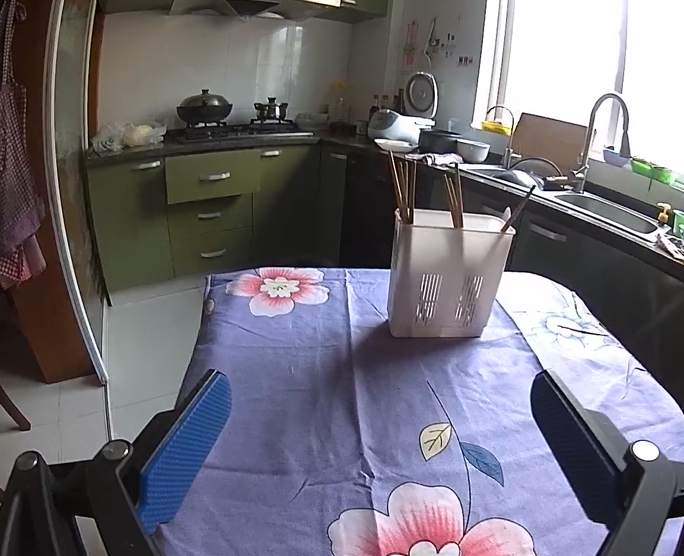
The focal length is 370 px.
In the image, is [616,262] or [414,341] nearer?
[414,341]

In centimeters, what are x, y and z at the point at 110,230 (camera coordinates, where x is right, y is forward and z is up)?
(-116.1, 154.2, 22.7)

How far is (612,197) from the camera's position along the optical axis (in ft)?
3.717

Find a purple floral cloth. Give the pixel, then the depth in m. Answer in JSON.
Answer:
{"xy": [323, 406], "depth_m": 0.361}

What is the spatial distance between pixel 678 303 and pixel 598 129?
0.977 meters

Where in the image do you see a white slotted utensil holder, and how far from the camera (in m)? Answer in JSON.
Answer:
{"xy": [449, 276], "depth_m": 0.429}

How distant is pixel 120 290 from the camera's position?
170.6 cm

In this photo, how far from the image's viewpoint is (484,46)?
4.937 feet

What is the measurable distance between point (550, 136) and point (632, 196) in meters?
0.454

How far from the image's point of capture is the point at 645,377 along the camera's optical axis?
37.8 cm

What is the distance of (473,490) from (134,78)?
7.808ft

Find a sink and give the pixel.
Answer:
[608,211]

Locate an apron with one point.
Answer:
[4, 169]

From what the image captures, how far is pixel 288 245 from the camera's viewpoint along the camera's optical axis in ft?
7.042

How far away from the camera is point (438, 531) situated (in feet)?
0.767

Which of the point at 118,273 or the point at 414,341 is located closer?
the point at 414,341

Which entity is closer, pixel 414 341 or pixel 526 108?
pixel 414 341

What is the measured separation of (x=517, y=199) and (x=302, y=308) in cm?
79.1

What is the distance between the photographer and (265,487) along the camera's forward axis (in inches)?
10.65

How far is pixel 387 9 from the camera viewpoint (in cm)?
188.3

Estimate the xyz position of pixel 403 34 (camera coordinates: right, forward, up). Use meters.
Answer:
(0.352, 1.919, 1.541)
